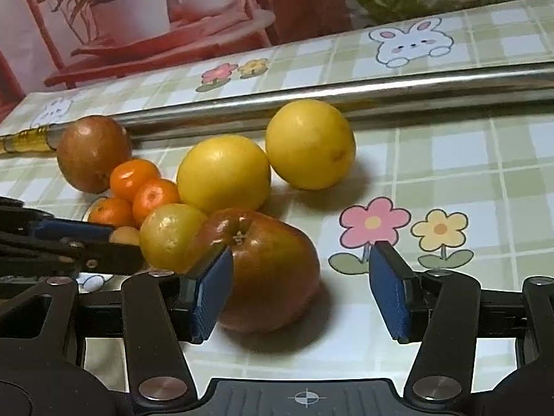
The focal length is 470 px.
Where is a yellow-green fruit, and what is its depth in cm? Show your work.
Location: (310, 141)
Edge pixels: (305, 99), (315, 189)
Size in the image = √((315 − 305)² + (189 − 99)²) = 91 px
Real size ≈ 5.4 cm
Distance from the camera = focal length × real size / size in the image = 470 × 5.4 / 91 = 27.9 cm
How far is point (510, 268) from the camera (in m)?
0.209
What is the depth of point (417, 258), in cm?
23.4
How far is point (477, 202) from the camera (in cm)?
24.9
